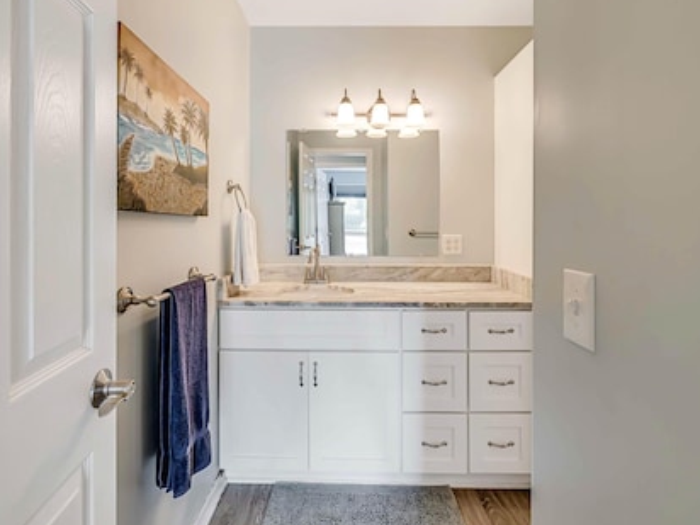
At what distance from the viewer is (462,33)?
2717 millimetres

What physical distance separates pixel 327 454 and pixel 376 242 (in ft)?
4.01

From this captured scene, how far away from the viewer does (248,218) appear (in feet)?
7.48

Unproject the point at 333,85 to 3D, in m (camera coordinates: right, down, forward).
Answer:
(-0.10, -1.09, 2.77)

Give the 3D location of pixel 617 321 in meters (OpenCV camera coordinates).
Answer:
(0.38, 0.08, 0.66)

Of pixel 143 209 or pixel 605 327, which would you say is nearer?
pixel 605 327

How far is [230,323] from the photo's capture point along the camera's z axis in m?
2.25

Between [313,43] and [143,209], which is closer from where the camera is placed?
[143,209]

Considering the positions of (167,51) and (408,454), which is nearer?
(167,51)

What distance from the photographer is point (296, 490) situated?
88.7 inches

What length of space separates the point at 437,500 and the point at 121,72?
6.96ft

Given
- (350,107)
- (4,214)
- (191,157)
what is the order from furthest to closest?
(350,107) > (191,157) > (4,214)

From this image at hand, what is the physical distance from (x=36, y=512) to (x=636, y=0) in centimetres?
102

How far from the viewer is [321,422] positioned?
227cm

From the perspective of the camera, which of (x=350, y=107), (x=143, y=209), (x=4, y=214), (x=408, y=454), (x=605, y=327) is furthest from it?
(x=350, y=107)

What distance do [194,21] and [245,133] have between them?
94 cm

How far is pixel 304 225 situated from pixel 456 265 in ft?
3.15

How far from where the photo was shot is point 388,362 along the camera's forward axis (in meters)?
2.24

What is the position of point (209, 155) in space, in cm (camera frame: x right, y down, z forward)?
(-62, -48, 201)

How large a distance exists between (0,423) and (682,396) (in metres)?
0.77

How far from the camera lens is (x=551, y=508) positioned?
894mm

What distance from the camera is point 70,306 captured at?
700 millimetres

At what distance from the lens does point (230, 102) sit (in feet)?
7.71
